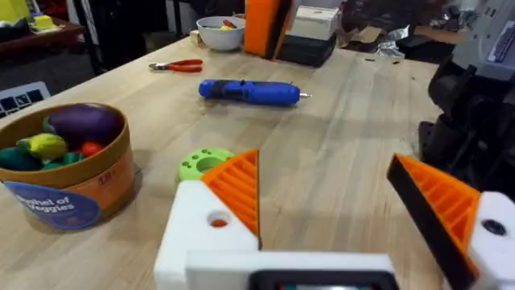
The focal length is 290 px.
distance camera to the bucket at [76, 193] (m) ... 0.299
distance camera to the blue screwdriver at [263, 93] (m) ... 0.575
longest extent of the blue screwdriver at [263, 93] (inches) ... 9.3
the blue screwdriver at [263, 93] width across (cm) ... 4.3
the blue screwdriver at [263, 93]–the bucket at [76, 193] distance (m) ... 0.374
